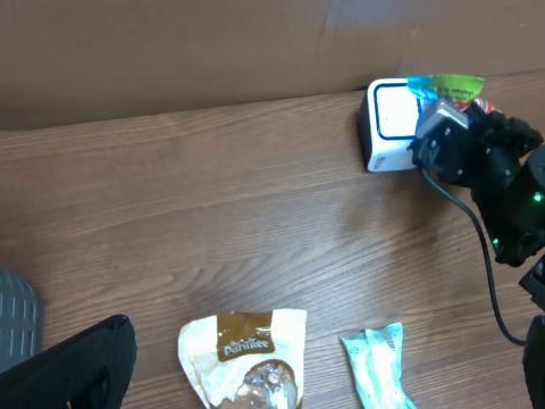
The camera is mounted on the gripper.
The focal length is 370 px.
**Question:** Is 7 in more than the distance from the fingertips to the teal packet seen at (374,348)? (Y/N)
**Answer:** N

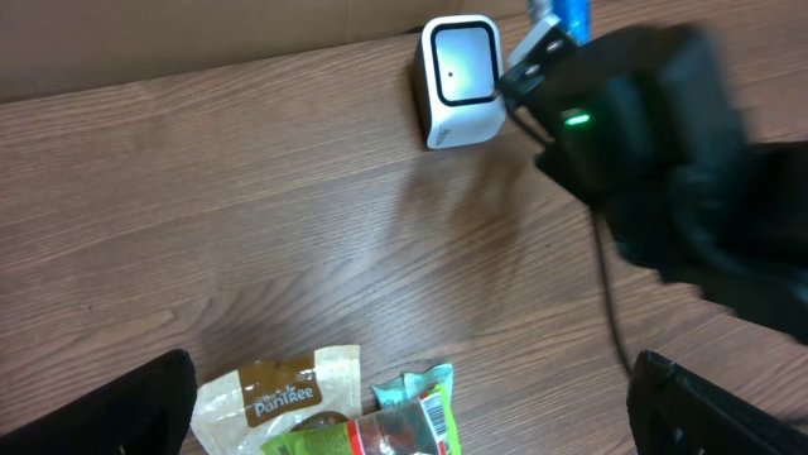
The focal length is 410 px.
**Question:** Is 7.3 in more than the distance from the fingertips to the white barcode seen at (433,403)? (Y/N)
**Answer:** N

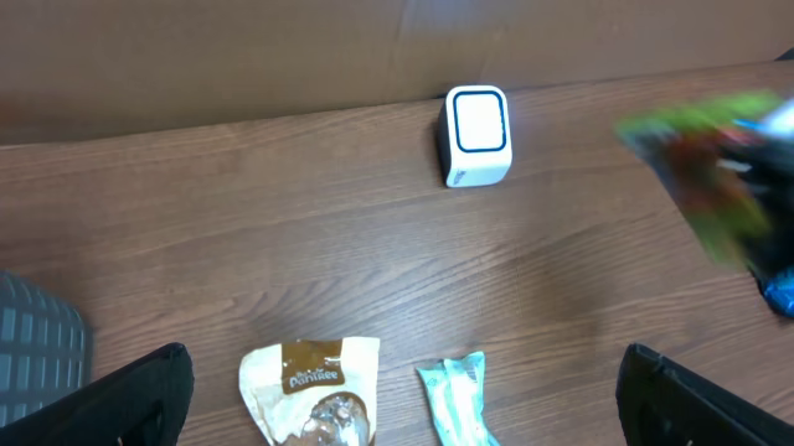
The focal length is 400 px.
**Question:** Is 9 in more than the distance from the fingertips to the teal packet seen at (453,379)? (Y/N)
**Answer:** N

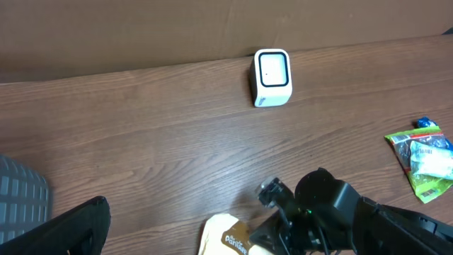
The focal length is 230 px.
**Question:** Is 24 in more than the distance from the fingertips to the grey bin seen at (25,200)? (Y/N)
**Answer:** Y

